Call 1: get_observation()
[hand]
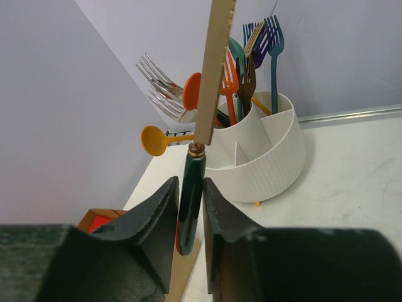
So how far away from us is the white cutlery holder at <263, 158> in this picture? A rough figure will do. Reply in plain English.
It's roughly 27 centimeters from the lens.
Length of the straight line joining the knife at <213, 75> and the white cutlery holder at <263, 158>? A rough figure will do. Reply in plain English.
That's roughly 19 centimeters.
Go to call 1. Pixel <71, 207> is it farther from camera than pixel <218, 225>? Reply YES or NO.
YES
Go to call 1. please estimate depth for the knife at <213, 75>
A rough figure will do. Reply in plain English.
The knife at <213, 75> sits about 9 centimeters away.
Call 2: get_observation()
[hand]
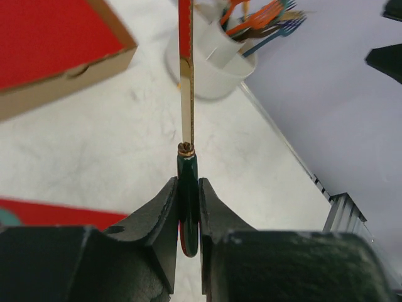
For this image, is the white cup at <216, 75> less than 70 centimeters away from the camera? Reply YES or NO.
YES
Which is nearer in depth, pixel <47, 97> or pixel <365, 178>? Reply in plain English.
It's pixel <47, 97>.
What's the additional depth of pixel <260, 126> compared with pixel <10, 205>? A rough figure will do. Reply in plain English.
27 centimeters more distance.
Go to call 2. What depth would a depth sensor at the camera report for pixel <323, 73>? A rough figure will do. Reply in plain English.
Roughly 50 centimeters.
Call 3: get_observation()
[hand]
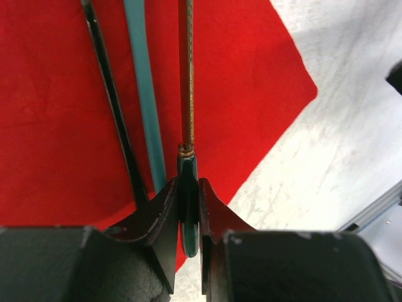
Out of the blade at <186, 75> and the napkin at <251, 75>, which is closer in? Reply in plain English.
Going with the blade.
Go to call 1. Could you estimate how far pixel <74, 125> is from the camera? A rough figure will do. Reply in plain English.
Close to 44 centimeters.
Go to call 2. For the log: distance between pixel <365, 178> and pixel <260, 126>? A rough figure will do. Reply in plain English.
About 28 centimeters, straight-line.
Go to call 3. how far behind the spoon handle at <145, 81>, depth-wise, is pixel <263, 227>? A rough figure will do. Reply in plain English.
Pixel <263, 227> is farther by 14 centimeters.
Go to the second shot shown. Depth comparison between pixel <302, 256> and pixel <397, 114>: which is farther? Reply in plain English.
Pixel <397, 114> is farther.
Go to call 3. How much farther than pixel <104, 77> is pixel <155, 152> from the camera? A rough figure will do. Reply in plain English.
It's 3 centimeters farther away.
